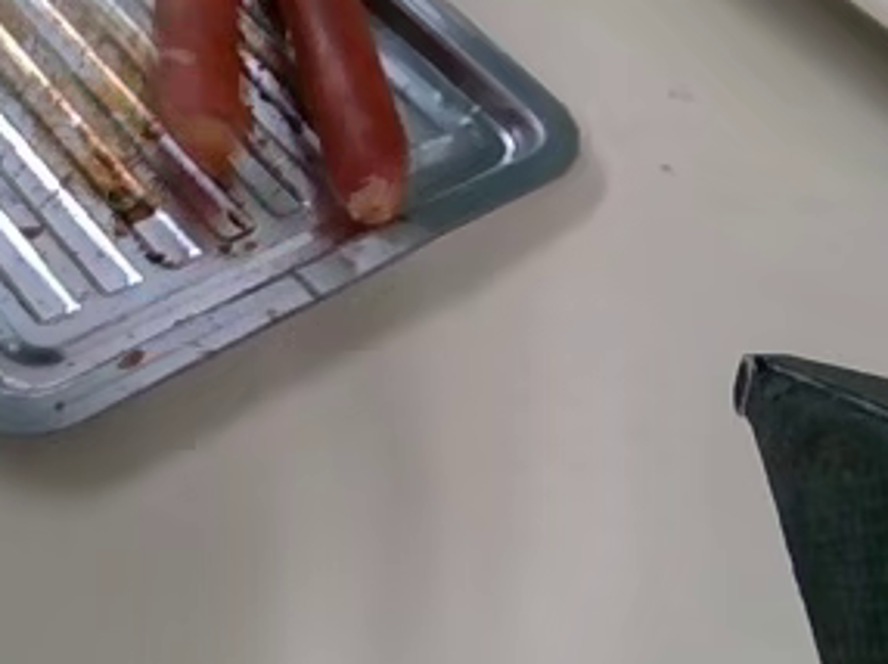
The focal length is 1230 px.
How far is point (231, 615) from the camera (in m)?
0.20
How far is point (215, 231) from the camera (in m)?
0.24
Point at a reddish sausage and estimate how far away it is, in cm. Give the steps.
Pixel: (339, 76)
Edges: (295, 68), (375, 43)
Size in the image = √((375 − 295)² + (68 − 43)²) = 84 px
True size ≈ 1.7 cm
Distance = focal length × true size / size in the image = 1230 × 1.7 / 84 = 24.9 cm
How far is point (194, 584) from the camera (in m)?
0.20
